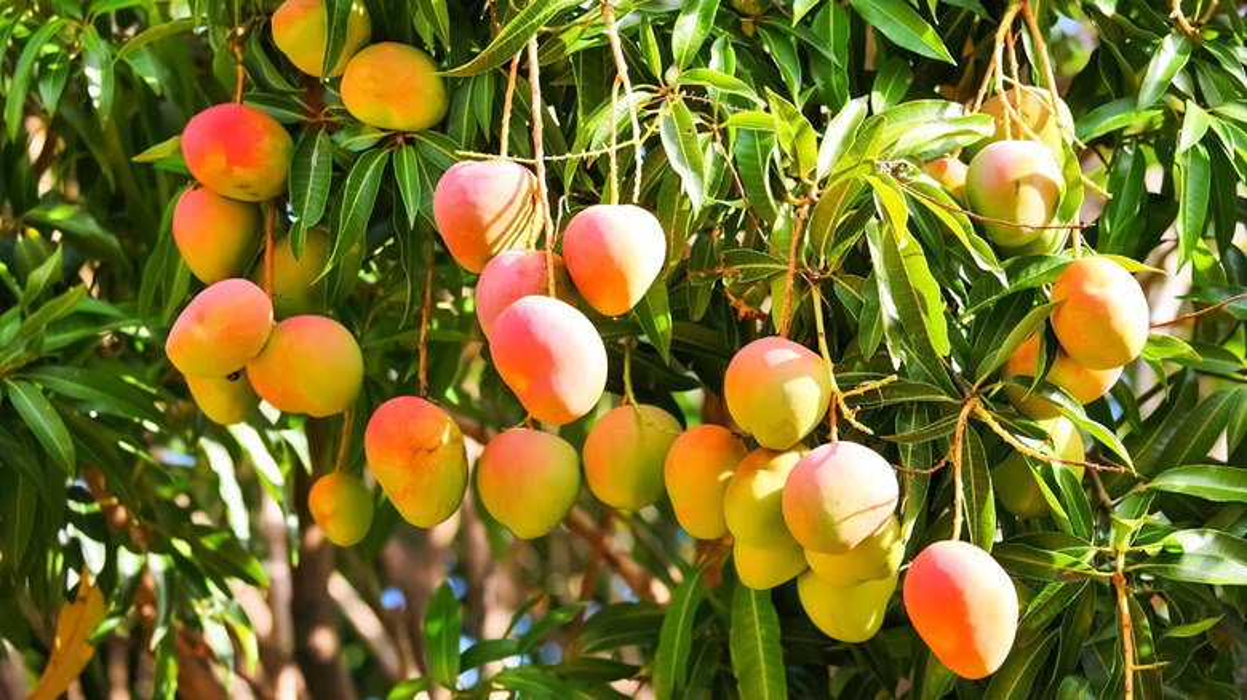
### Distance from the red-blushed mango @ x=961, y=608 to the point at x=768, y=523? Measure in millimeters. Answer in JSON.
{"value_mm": 179}

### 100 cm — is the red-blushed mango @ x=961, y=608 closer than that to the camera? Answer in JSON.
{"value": false}

